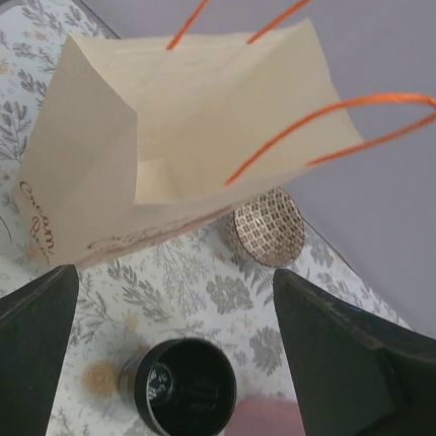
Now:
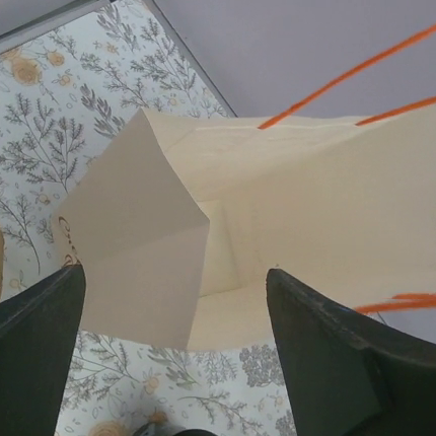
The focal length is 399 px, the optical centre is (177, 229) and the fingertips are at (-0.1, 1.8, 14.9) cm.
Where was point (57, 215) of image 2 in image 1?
[17, 183]
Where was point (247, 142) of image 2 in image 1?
[163, 67]
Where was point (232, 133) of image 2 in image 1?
[147, 56]
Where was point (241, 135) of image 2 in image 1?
[155, 59]
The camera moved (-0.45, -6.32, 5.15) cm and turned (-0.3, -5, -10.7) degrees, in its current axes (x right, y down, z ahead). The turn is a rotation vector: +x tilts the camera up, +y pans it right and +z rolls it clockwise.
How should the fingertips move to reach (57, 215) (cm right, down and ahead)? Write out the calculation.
In image 1: (17, 183)
Lens distortion: small
Without the rotation = (17, 183) rotated by (0.3, 5, 10.7) degrees = (67, 157)
Parallax in y = 157 - 215 = -58 px
Pixels from centre = 157 - 229 = -72 px
Depth = (focal length · move down - pixels from centre · move ahead) / parallax = (399 · (-6.32) - (-72) · 5.15) / (-58) = (-2521.68 - (-370.8)) / (-58) = -2150.88 / (-58) = 37.1 cm
Right of the camera = (x - centre x) · depth / focal length = (57 - 177) · 37.1 / 399 = -11.2 cm
Down from the camera = (y - centre y) · depth / focal length = (215 - 229) · 37.1 / 399 = -1.3 cm
Offset = (right, down, depth) - fingertips = (-11.2, -1.3, 37.1) - (-0.1, 1.8, 14.9) = (-11.1, -3.1, 22.2) cm
Would the fingertips close on that exact spot? no
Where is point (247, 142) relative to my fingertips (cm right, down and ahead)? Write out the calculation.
In image 1: (163, 67)
Lens distortion: small
Without the rotation = (163, 67) rotated by (0.3, 5, 10.7) degrees = (228, 67)
Parallax in y = 67 - 142 = -75 px
Pixels from centre = 67 - 229 = -162 px
Depth = (focal length · move down - pixels from centre · move ahead) / parallax = (399 · (-6.32) - (-162) · 5.15) / (-75) = (-2521.68 - (-834.3)) / (-75) = -1687.38 / (-75) = 22.5 cm
Right of the camera = (x - centre x) · depth / focal length = (247 - 177) · 22.5 / 399 = 3.9 cm
Down from the camera = (y - centre y) · depth / focal length = (142 - 229) · 22.5 / 399 = -4.9 cm
Offset = (right, down, depth) - fingertips = (3.9, -4.9, 22.5) - (-0.1, 1.8, 14.9) = (4.0, -6.7, 7.6) cm
Would the fingertips close on that exact spot? no
